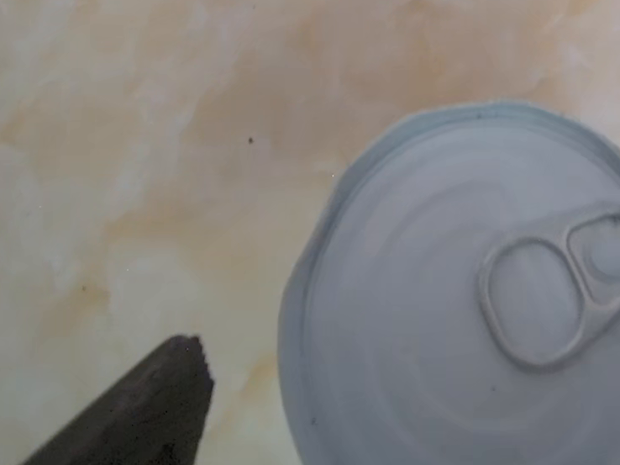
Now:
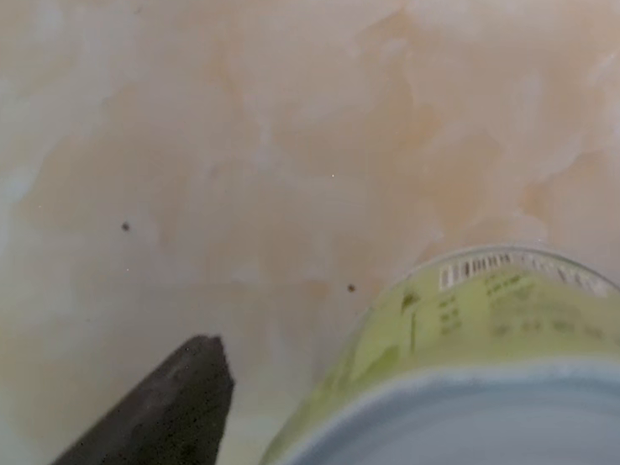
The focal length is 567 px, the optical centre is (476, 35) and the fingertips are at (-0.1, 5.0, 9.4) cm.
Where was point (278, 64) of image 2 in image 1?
[343, 34]
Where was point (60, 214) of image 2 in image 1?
[208, 135]
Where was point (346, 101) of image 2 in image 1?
[387, 54]
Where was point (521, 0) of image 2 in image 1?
out of view
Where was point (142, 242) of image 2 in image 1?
[260, 149]
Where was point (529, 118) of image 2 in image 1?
[507, 58]
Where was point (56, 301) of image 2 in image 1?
[208, 189]
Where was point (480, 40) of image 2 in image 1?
[473, 10]
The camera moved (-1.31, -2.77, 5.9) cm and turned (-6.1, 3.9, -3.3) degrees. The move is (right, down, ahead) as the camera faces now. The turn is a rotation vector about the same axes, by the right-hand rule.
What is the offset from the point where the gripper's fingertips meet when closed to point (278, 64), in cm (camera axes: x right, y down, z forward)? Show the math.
Match in image 1: (343, 34)
Lens distortion: small
Without the rotation = (343, 34) rotated by (6.1, -3.9, 3.3) degrees = (303, -36)
Disparity in y = -36 - 64 = -100 px
Pixels from centre = -36 - 35 = -71 px
Depth = (focal length · move down - pixels from centre · move ahead) / disparity = (567 · (-2.77) - (-71) · 5.9) / (-100) = (-1570.59 - (-418.9)) / (-100) = -1151.69 / (-100) = 11.5 cm
Right of the camera = (x - centre x) · depth / focal length = (278 - 476) · 11.5 / 567 = -4.0 cm
Down from the camera = (y - centre y) · depth / focal length = (64 - 35) · 11.5 / 567 = 0.6 cm
From the fingertips = (right, down, depth) - fingertips = (-4.0, 0.6, 11.5) - (-0.1, 5.0, 9.4) = (-3.9, -4.4, 2.1) cm
Between the fingers? no
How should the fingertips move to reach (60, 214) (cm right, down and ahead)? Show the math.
Match in image 1: (208, 135)
Lens distortion: small
Without the rotation = (208, 135) rotated by (6.1, -3.9, 3.3) degrees = (159, 59)
Disparity in y = 59 - 214 = -155 px
Pixels from centre = 59 - 35 = 24 px
Depth = (focal length · move down - pixels from centre · move ahead) / disparity = (567 · (-2.77) - 24 · 5.9) / (-155) = (-1570.59 - 141.6) / (-155) = -1712.19 / (-155) = 11.0 cm
Right of the camera ≈ -8.1 cm
Down from the camera ≈ 3.3 cm
From the fingertips = (right, down, depth) - fingertips = (-8.1, 3.3, 11.0) - (-0.1, 5.0, 9.4) = (-8.0, -1.7, 1.6) cm
Between the fingers? no
